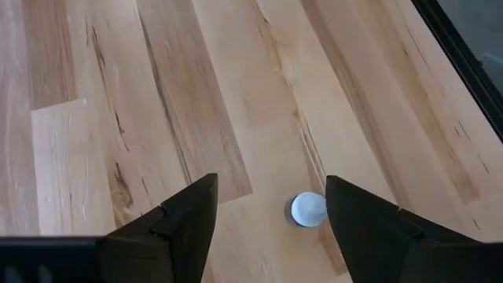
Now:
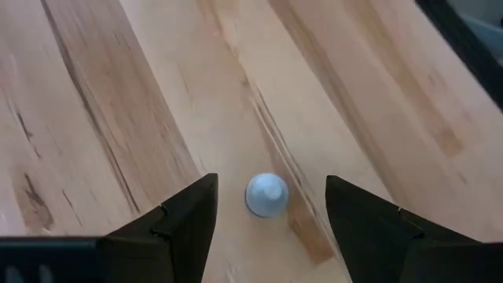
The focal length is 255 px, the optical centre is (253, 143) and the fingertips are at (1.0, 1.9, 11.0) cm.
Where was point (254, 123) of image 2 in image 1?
[299, 148]
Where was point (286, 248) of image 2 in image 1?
[314, 257]
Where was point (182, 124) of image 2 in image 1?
[241, 141]
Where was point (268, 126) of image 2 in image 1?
[311, 153]
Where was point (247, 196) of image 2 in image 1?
[292, 210]
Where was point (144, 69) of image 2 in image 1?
[215, 91]
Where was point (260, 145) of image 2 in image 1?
[303, 168]
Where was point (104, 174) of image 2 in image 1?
[174, 171]
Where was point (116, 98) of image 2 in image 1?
[190, 111]
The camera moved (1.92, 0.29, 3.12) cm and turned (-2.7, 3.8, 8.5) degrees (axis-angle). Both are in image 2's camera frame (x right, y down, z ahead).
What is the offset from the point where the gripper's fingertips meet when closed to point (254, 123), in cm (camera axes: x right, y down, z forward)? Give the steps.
In image 1: (299, 148)
Lens distortion: small
With the camera's turn undone = (299, 148) rotated by (2.7, -3.8, -8.5) degrees = (281, 130)
Disparity in x = 281 - 254 = 27 px
Pixels from centre = 281 - 253 = 28 px
Depth = (focal length * move right - pixels from centre * move ahead) / disparity = (255 * 1.92 - 28 * 3.12) / 27 = (489.6 - 87.36) / 27 = 402.24 / 27 = 14.9 cm
Right of the camera = (x - centre x) * depth / focal length = (254 - 253) * 14.9 / 255 = 0.1 cm
Down from the camera = (y - centre y) * depth / focal length = (123 - 143) * 14.9 / 255 = -1.2 cm
Offset = (right, down, depth) - fingertips = (0.1, -1.2, 14.9) - (1.0, 1.9, 11.0) = (-0.9, -3.1, 3.9) cm
Between the fingers? no
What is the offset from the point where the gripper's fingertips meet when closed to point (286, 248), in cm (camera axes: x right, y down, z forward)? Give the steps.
In image 1: (314, 257)
Lens distortion: small
With the camera's turn undone = (314, 257) rotated by (2.7, -3.8, -8.5) degrees = (310, 233)
Disparity in x = 310 - 286 = 24 px
Pixels from centre = 310 - 253 = 57 px
Depth = (focal length * move right - pixels from centre * move ahead) / disparity = (255 * 1.92 - 57 * 3.12) / 24 = (489.6 - 177.84) / 24 = 311.76 / 24 = 13.0 cm
Right of the camera = (x - centre x) * depth / focal length = (286 - 253) * 13.0 / 255 = 1.7 cm
Down from the camera = (y - centre y) * depth / focal length = (248 - 143) * 13.0 / 255 = 5.4 cm
Offset = (right, down, depth) - fingertips = (1.7, 5.4, 13.0) - (1.0, 1.9, 11.0) = (0.7, 3.5, 2.0) cm
Between the fingers? no
